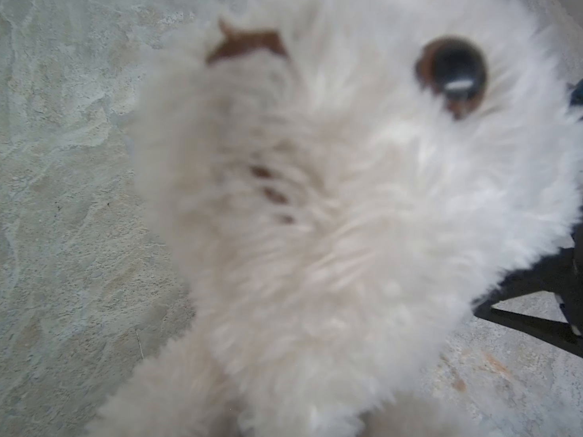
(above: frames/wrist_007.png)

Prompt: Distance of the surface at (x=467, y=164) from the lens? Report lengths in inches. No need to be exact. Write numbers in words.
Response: two inches

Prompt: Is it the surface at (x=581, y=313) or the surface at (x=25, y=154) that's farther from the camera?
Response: the surface at (x=25, y=154)

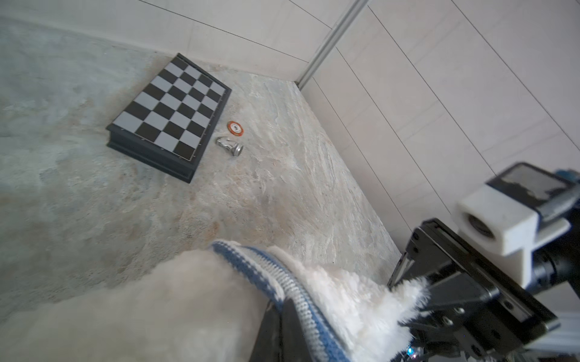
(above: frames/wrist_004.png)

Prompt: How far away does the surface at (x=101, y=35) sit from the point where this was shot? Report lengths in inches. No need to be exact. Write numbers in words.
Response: sixteen inches

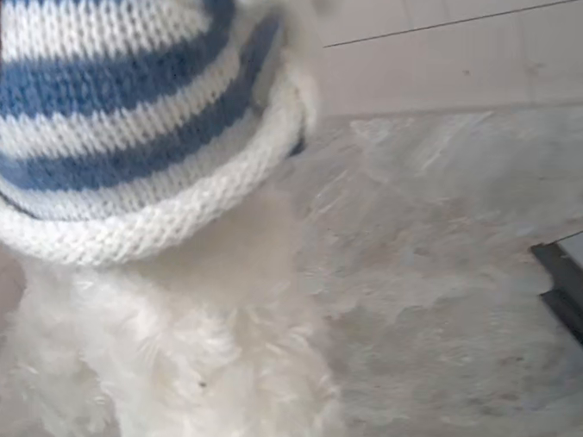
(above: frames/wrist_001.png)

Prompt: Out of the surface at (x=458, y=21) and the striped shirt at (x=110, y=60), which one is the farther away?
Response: the surface at (x=458, y=21)

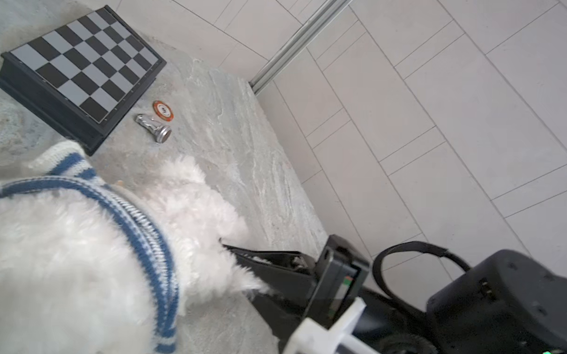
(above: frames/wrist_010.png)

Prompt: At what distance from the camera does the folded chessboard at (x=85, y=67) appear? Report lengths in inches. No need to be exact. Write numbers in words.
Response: fourteen inches

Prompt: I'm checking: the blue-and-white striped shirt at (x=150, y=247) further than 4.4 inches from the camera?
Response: yes

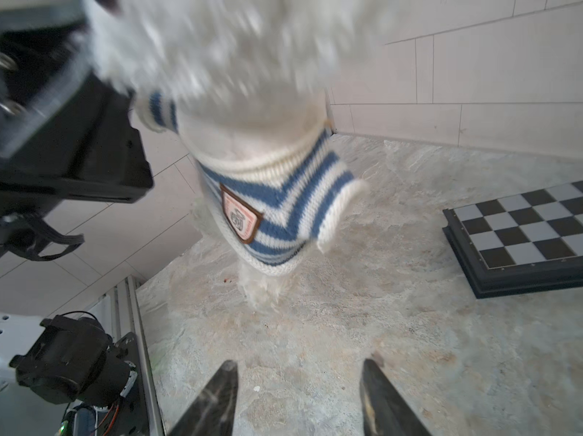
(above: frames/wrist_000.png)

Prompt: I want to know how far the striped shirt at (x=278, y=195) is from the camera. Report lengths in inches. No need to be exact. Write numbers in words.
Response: five inches

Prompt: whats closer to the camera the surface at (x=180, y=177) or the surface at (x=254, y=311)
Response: the surface at (x=254, y=311)

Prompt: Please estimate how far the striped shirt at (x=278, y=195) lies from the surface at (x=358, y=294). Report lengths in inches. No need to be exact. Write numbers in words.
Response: twelve inches

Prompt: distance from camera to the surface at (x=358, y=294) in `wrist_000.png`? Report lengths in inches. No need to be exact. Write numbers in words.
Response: fifteen inches

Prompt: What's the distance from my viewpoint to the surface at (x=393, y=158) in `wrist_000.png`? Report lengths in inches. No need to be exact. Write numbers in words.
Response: twenty-three inches

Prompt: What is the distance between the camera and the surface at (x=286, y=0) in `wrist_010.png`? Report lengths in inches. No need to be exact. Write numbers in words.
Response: thirty-one inches

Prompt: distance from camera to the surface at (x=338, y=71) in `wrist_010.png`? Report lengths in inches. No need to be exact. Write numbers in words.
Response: thirty-four inches

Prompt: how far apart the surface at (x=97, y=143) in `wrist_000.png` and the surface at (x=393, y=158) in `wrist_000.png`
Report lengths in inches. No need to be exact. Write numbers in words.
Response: twenty-three inches

